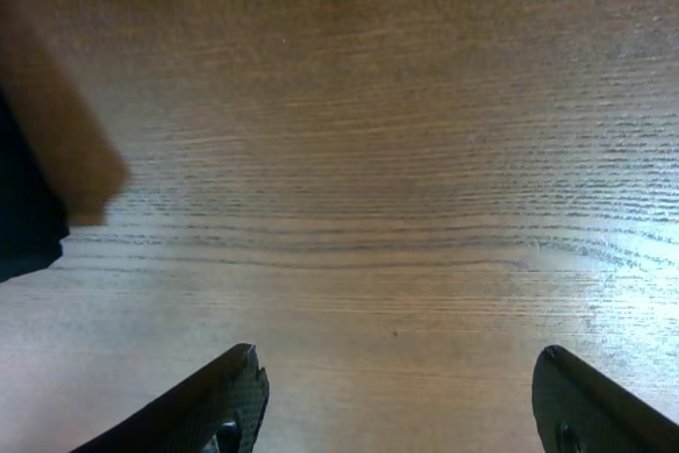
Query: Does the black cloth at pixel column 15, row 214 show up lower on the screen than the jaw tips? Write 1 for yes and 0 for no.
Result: 0
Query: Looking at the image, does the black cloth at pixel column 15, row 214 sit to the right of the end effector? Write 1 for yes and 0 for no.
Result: 0
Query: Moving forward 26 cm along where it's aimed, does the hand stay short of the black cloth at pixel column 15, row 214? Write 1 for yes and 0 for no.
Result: 0
